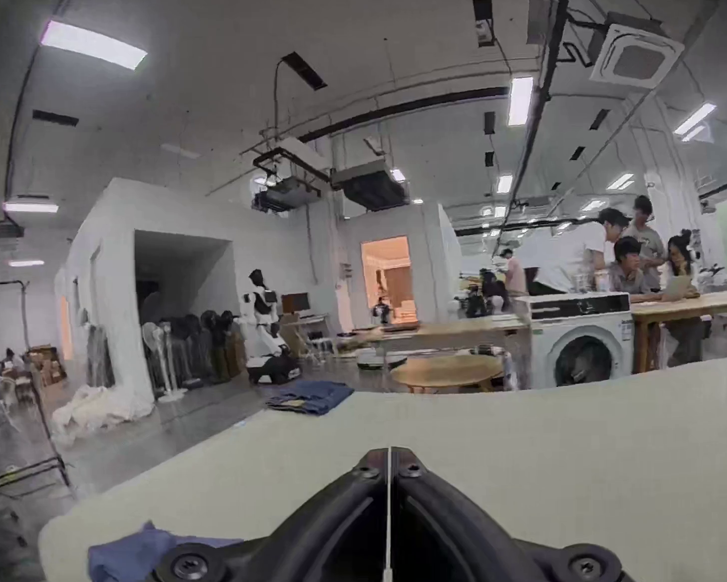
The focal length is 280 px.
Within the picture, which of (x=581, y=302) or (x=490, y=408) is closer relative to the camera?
(x=490, y=408)

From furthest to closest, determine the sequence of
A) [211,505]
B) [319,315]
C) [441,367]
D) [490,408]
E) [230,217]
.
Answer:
[319,315], [230,217], [441,367], [490,408], [211,505]

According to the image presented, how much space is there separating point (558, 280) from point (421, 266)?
467.9cm

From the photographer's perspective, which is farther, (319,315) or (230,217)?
(319,315)

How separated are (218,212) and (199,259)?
1.177 m

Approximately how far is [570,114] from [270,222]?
25.307 feet

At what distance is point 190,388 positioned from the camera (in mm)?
3633

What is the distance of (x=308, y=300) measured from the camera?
6310 millimetres

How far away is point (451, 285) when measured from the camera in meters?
6.430

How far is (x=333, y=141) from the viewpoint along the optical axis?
6314 mm

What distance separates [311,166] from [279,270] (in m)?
2.194

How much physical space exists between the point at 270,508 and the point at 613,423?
77.9cm

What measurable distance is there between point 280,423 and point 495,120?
7712 mm

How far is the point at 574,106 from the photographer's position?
464.9 centimetres

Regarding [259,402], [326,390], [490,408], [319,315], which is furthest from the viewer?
[319,315]

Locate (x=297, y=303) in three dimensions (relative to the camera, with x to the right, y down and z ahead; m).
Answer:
(-1.319, 0.237, 5.560)

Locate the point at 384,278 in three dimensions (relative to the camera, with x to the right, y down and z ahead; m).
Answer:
(0.524, -0.317, 6.978)

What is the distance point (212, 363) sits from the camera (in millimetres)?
4342

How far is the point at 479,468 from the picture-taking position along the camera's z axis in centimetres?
44.3

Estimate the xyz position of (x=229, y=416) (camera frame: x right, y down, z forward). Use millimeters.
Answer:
(-1379, 1221, 2480)

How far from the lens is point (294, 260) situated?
634.1 cm

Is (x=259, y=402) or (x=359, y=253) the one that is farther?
(x=359, y=253)

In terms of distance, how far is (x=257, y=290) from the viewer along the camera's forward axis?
144.25 inches
